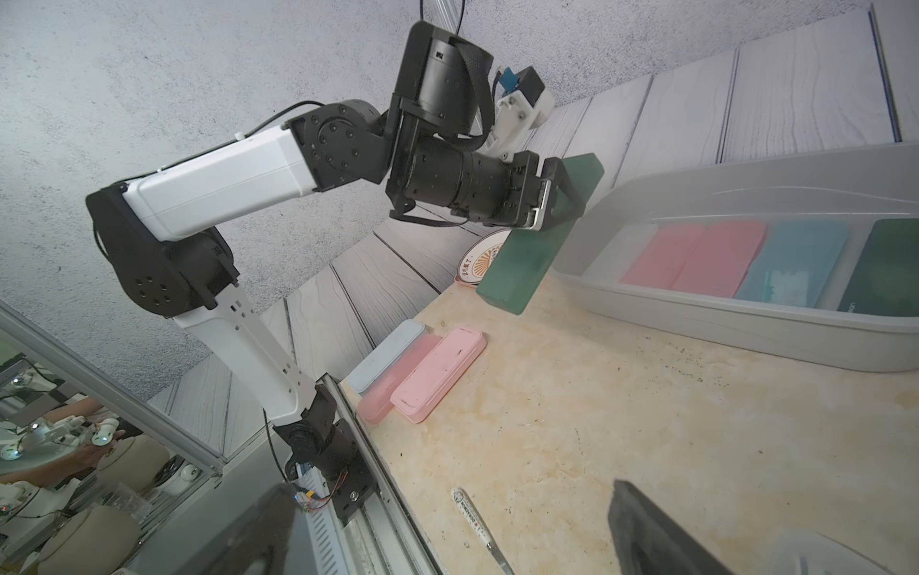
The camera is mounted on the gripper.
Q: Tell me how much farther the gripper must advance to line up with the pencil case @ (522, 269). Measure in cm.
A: Approximately 29.7 centimeters.
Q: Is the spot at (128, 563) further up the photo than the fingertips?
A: No.
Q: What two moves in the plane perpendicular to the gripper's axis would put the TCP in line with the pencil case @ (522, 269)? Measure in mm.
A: 80 millimeters right; 52 millimeters down.
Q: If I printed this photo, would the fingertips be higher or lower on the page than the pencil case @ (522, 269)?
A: Lower.
